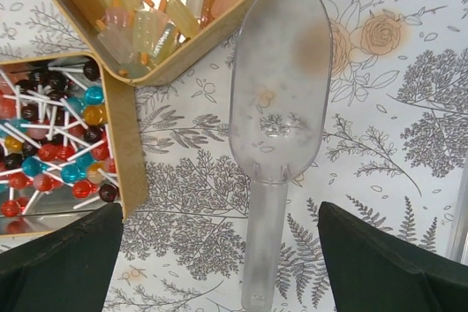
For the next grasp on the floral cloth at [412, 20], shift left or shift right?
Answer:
right
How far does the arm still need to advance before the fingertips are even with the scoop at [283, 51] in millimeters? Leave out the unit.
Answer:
139
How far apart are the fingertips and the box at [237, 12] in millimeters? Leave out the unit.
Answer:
126
